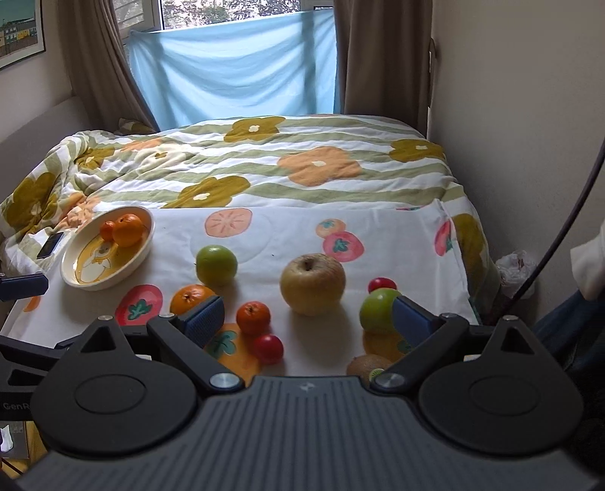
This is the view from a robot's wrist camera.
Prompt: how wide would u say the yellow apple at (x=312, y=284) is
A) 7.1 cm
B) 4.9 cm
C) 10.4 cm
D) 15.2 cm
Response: A)

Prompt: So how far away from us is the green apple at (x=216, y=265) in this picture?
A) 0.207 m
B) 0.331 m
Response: B)

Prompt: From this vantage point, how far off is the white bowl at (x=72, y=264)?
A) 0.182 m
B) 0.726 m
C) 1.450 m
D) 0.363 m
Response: D)

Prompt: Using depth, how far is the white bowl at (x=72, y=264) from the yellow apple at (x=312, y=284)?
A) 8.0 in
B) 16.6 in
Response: B)

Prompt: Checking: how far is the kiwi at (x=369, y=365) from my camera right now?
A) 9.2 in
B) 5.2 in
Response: A)

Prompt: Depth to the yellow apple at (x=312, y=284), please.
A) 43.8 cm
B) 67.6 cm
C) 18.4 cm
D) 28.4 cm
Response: D)

